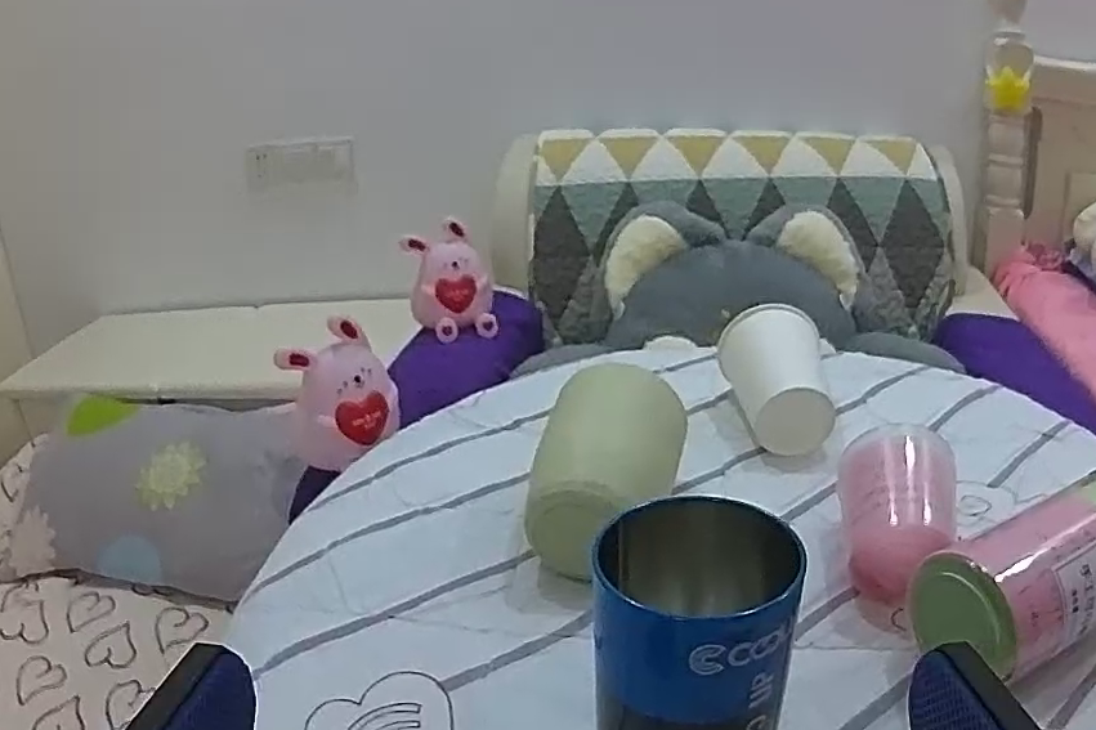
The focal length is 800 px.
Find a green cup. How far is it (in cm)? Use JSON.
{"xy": [611, 442], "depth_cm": 39.5}
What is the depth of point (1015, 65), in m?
1.071
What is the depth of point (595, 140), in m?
1.246
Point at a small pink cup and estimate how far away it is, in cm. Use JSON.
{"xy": [898, 477], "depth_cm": 35.7}
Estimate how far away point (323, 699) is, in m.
0.319
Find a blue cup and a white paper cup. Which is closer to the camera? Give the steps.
Blue cup: at (697, 582), depth ≈ 26.6 cm
White paper cup: at (769, 355), depth ≈ 49.1 cm
Depths: 26.6 < 49.1
Closer: blue cup
